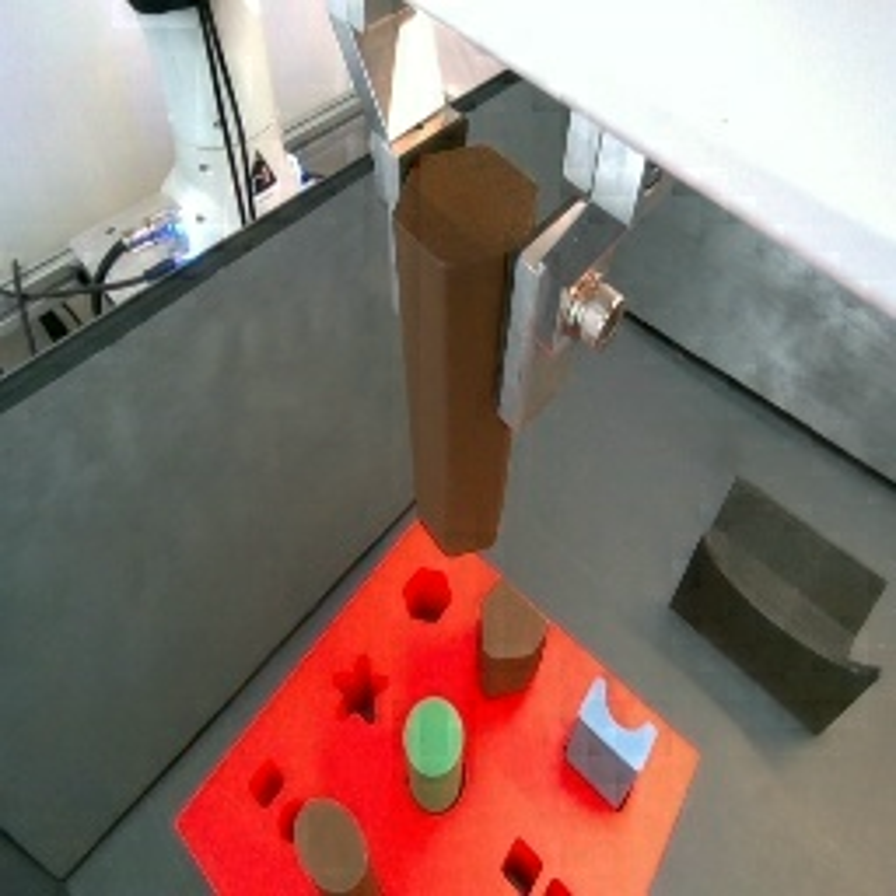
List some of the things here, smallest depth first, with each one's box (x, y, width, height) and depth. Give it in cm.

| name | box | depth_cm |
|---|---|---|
| green cylinder | [402, 696, 64, 116] | 29.9 |
| light blue block | [567, 679, 91, 129] | 30.2 |
| red board with holes | [178, 525, 518, 371] | 32.2 |
| black curved block | [672, 480, 214, 252] | 44.6 |

